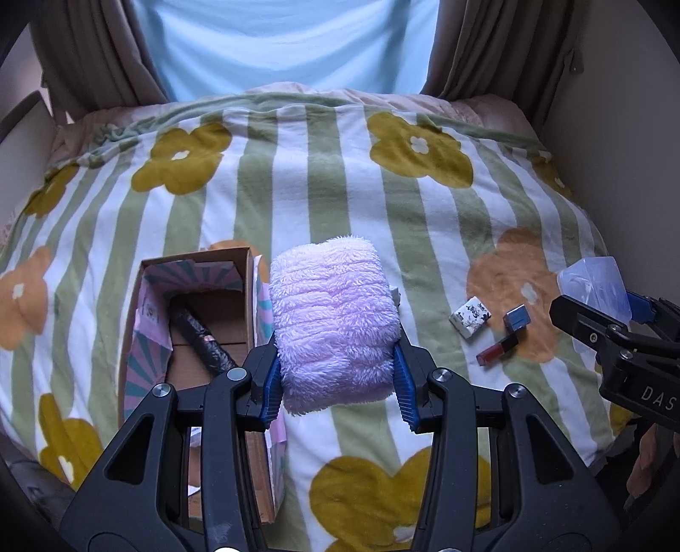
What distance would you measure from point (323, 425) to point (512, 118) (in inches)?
38.79

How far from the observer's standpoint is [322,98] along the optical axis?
58.2 centimetres

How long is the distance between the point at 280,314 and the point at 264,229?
362 millimetres

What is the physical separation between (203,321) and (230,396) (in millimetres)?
320

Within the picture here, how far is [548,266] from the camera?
0.430 m

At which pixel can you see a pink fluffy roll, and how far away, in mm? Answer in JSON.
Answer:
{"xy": [333, 318], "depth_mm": 96}

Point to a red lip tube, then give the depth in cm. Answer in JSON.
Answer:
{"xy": [497, 349], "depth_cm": 34.5}

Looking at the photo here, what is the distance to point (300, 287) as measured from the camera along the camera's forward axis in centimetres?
10.4

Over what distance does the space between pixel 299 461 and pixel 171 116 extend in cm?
86.4

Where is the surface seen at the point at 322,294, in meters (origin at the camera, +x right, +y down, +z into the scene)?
(-0.007, 0.013, 0.102)

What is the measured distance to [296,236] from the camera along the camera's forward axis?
0.437 meters

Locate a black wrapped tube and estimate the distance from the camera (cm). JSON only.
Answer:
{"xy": [201, 337], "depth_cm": 30.8}

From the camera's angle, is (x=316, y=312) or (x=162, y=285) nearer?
(x=316, y=312)

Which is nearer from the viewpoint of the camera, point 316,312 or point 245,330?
point 316,312

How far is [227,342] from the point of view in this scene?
33.0 centimetres

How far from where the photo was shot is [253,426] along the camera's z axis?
6.4 cm

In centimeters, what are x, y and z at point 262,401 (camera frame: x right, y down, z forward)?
(-2.4, 4.3, 6.9)

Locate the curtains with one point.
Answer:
(89, 51)

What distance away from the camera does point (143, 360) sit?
0.241 metres

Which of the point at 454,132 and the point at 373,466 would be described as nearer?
the point at 373,466

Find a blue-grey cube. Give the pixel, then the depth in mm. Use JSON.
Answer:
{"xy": [517, 318], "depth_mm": 353}

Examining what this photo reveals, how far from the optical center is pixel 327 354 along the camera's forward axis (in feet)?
0.295

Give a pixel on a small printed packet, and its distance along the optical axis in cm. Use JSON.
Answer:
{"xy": [471, 317], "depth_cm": 36.7}
